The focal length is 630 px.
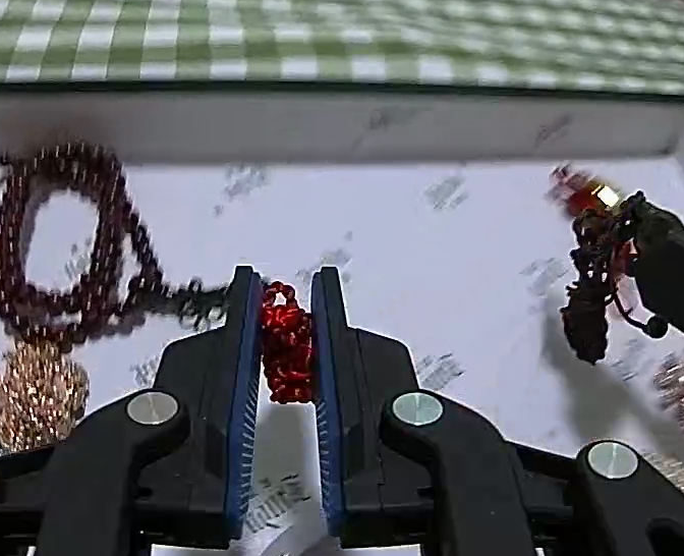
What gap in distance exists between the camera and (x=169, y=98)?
19.0 centimetres

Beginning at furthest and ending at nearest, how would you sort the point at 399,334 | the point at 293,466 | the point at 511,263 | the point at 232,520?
the point at 511,263
the point at 399,334
the point at 293,466
the point at 232,520

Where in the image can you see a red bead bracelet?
[284,356]

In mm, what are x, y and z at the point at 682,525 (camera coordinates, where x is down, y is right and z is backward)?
(32, 41, -64)

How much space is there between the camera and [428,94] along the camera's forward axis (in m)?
0.214

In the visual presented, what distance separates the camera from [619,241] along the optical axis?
16.1 centimetres

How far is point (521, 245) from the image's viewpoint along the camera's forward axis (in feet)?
0.724

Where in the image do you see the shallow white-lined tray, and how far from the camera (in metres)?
(389,127), 0.220 metres

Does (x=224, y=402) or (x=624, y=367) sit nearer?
(x=224, y=402)

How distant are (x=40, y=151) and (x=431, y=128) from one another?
5.46 inches

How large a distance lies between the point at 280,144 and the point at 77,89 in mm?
72

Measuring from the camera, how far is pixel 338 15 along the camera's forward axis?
12.03 inches

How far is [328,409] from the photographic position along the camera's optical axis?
0.089m

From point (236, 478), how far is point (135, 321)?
0.353 ft

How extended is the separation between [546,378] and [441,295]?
44mm

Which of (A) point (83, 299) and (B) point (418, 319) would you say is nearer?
(A) point (83, 299)

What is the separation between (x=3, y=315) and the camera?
161 mm

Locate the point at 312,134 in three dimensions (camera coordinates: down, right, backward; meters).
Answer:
(-0.050, -0.010, -0.214)

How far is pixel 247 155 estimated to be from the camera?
0.214 meters
